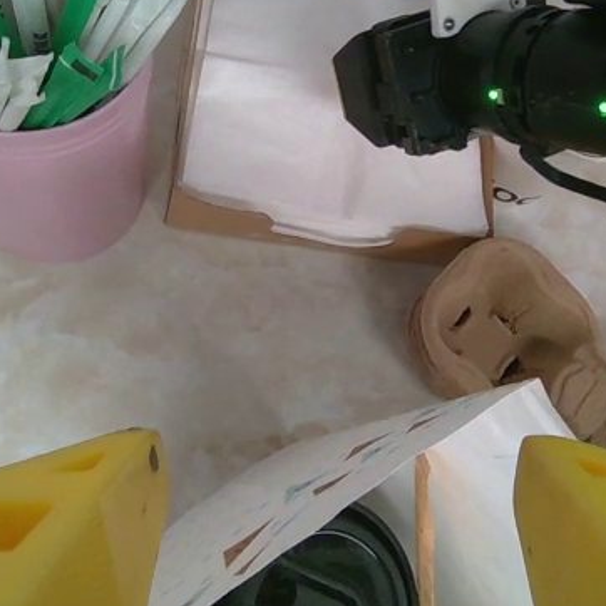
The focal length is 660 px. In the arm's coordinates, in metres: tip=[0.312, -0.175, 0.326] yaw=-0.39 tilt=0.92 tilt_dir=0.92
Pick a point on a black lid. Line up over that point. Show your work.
Black lid: pixel (350, 571)
Where the gripper would land: (158, 501)
Error right in the image ≈ 0.067 m
Error up in the image ≈ -0.026 m
Image right, in the arm's axes = (cos(yaw), sin(yaw)) = (cos(-0.39), sin(-0.39)) = (0.925, -0.380)
Image up, in the arm's axes = (-sin(yaw), cos(yaw)) = (0.380, 0.925)
Move = error right × image right + error up × image up = 0.067 × (0.925, -0.380) + (-0.026) × (0.380, 0.925) = (0.052, -0.050) m
New position = tip + move = (0.312, -0.175) + (0.052, -0.050) = (0.364, -0.225) m
Distance to move = √(0.052² + (-0.050)²) = 0.072 m
Lined up before moving (within 0.02 m)? 0.072 ≥ 0.02, so no
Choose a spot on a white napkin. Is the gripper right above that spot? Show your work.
White napkin: pixel (272, 148)
Where the gripper would land: (158, 501)
Error right in the image ≈ 0.043 m
Error up in the image ≈ 0.209 m
Image right, in the arm's axes = (cos(yaw), sin(yaw)) = (cos(-0.39), sin(-0.39)) = (0.925, -0.380)
Image up, in the arm's axes = (-sin(yaw), cos(yaw)) = (0.380, 0.925)
Move = error right × image right + error up × image up = 0.043 × (0.925, -0.380) + 0.209 × (0.380, 0.925) = (0.119, 0.177) m
New position = tip + move = (0.312, -0.175) + (0.119, 0.177) = (0.431, 0.002) m
Distance to move = √(0.119² + 0.177²) = 0.213 m
Lined up (within 0.02 m)? 0.213 ≥ 0.02, so no
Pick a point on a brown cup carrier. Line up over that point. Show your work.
Brown cup carrier: pixel (499, 320)
Where the gripper would land: (158, 501)
Error right in the image ≈ 0.202 m
Error up in the image ≈ 0.113 m
Image right, in the arm's axes = (cos(yaw), sin(yaw)) = (cos(-0.39), sin(-0.39)) = (0.925, -0.380)
Image up, in the arm's axes = (-sin(yaw), cos(yaw)) = (0.380, 0.925)
Move = error right × image right + error up × image up = 0.202 × (0.925, -0.380) + 0.113 × (0.380, 0.925) = (0.230, 0.028) m
New position = tip + move = (0.312, -0.175) + (0.230, 0.028) = (0.542, -0.147) m
Distance to move = √(0.230² + 0.028²) = 0.232 m
Lined up before moving (within 0.02 m)? 0.232 ≥ 0.02, so no
